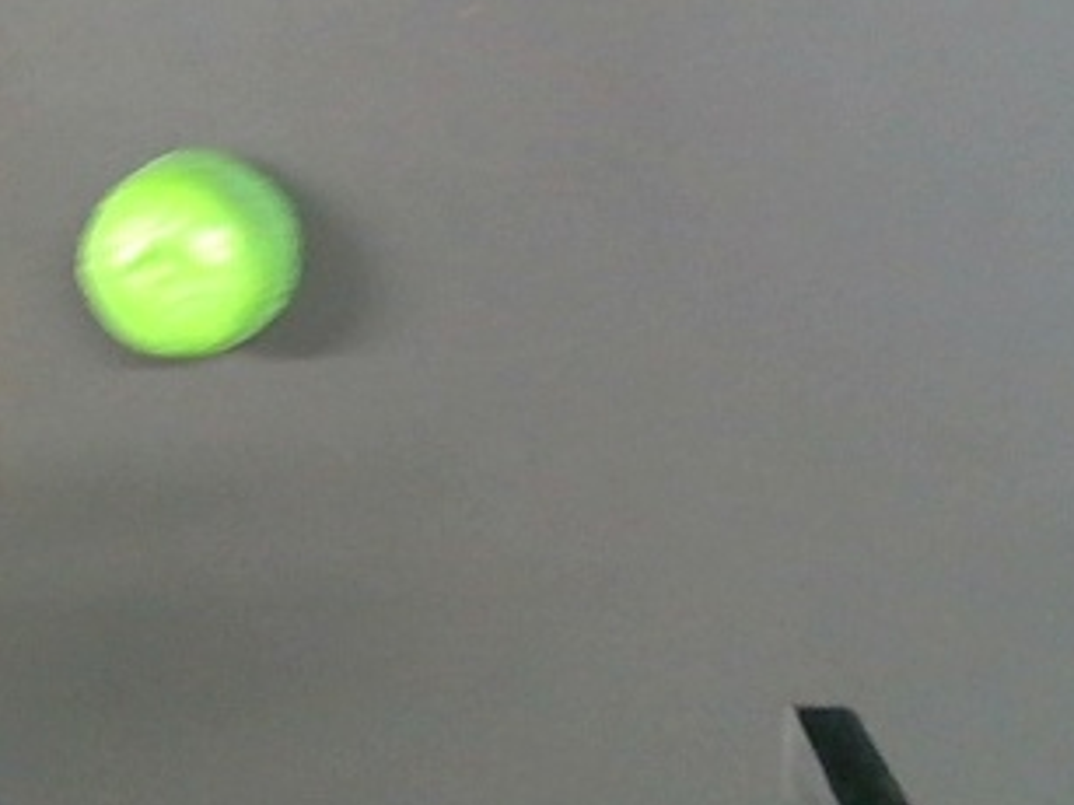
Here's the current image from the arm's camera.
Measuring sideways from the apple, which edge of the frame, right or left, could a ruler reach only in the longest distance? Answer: right
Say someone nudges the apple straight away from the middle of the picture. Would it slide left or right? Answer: left
